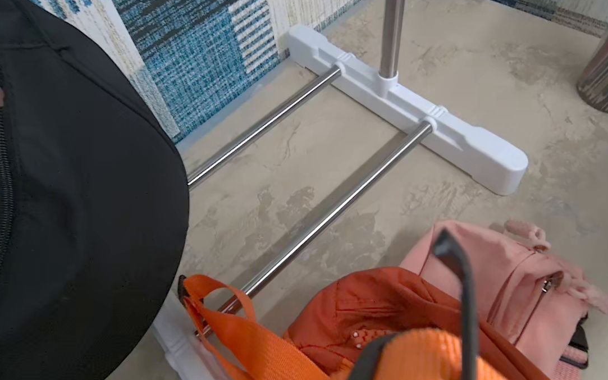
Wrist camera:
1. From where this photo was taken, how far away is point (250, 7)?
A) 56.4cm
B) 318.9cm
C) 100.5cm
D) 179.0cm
A) 56.4cm
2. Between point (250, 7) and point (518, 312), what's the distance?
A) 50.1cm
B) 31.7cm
A) 50.1cm
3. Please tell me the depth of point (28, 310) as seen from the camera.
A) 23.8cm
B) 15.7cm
A) 23.8cm
